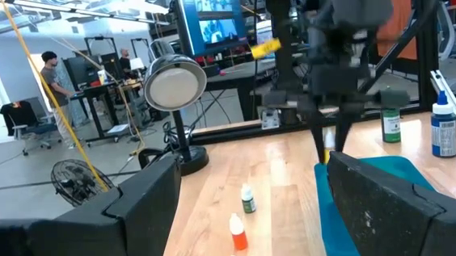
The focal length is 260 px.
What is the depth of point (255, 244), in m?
0.360
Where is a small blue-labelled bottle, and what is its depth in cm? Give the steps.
Location: (444, 123)
Edges: (443, 90), (443, 157)
Apparent span = 157 - 90 = 67 px
Actual span: about 11.8 cm
Distance from the camera = focal length * actual span / apparent span = 260 * 11.8 / 67 = 45.8 cm
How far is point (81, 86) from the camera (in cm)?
367.0
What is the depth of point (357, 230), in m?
0.084
